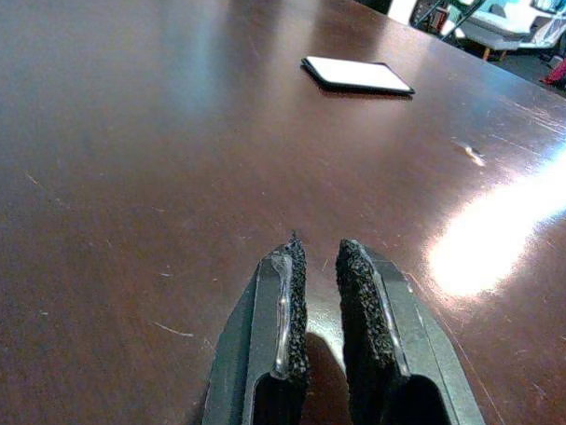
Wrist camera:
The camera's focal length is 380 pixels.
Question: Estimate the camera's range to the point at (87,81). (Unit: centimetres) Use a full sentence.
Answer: The point at (87,81) appears at a camera distance of 22.2 centimetres.

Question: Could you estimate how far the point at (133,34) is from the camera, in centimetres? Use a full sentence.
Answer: From the lens, the point at (133,34) is about 29.9 centimetres away.

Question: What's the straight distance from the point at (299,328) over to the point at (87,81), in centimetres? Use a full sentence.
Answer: The direct distance between the point at (299,328) and the point at (87,81) works out to 21.5 centimetres.

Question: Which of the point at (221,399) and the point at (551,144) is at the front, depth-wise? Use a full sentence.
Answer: Between the point at (221,399) and the point at (551,144), the lens is nearest to the point at (221,399).

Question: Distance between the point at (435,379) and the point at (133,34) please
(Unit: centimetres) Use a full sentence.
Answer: Between the point at (435,379) and the point at (133,34), the distance is 32.4 centimetres.

